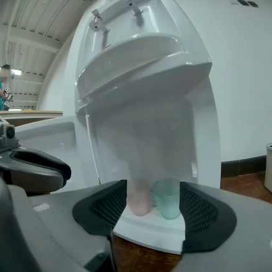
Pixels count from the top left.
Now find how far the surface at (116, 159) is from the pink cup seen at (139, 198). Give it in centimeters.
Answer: 13.4 cm
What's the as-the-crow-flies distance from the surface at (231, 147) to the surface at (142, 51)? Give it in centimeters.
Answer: 57.7 cm
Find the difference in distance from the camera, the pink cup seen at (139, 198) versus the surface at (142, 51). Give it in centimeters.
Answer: 11.2 cm
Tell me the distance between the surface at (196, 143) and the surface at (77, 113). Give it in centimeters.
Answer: 27.5 cm
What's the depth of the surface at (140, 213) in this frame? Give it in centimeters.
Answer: 22.7 cm
